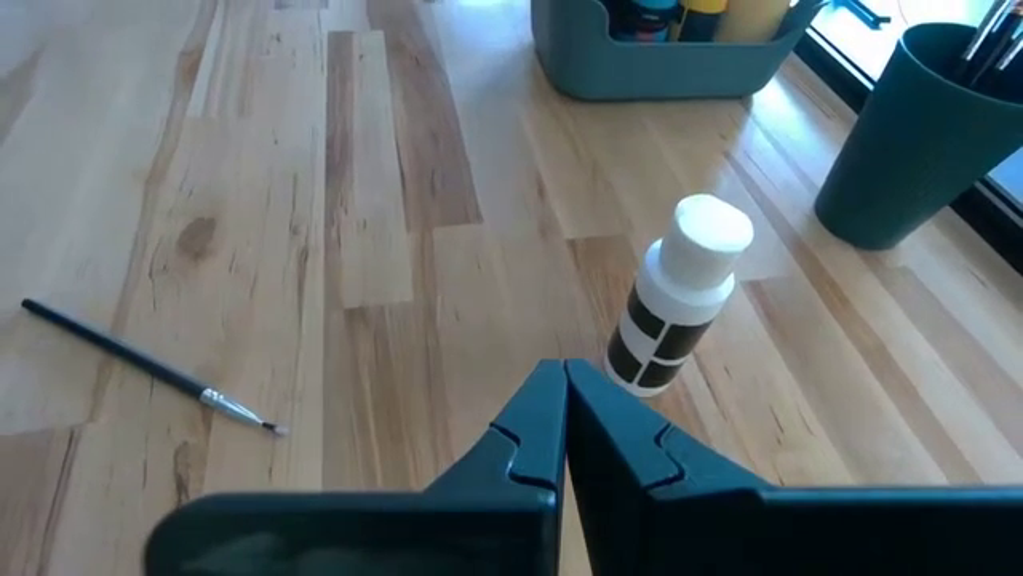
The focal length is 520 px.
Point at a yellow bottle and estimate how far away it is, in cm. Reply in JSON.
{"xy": [740, 26], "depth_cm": 36.6}
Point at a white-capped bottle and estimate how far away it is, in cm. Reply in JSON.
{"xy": [683, 287], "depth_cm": 18.2}
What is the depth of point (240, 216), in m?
0.29
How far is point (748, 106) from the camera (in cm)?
40.7
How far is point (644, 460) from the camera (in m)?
0.06
